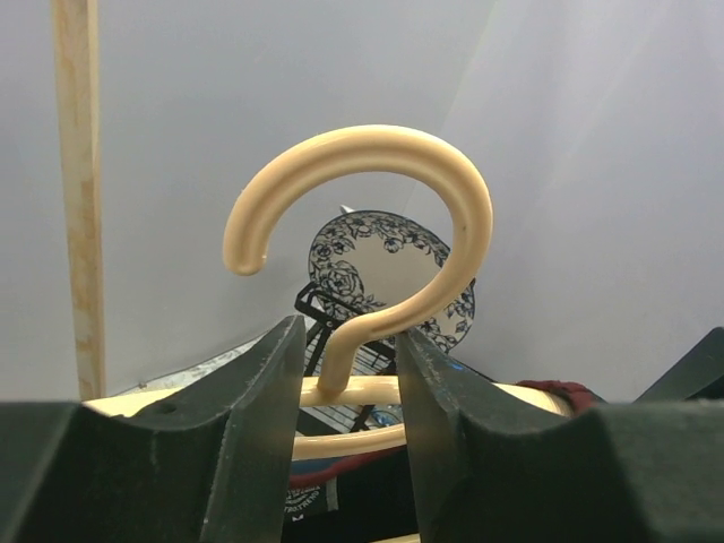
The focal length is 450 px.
<question>Depth check: which is nearer the camera, pixel (22, 155) or pixel (375, 276)?</question>
<answer>Pixel (22, 155)</answer>
<question>Which is closer to where the photo was taken from, pixel (144, 326) or pixel (98, 380)?</question>
<answer>Pixel (98, 380)</answer>
<question>Which is the closer of the two, pixel (205, 227) or pixel (122, 112)?</question>
<answer>Pixel (122, 112)</answer>
<question>Estimate the distance from the camera to pixel (240, 128). Use meters.</question>
<answer>Around 0.559 m</answer>
<question>Estimate the true distance between pixel (22, 155) and pixel (98, 380). Use meters.</question>
<answer>Around 0.239 m</answer>
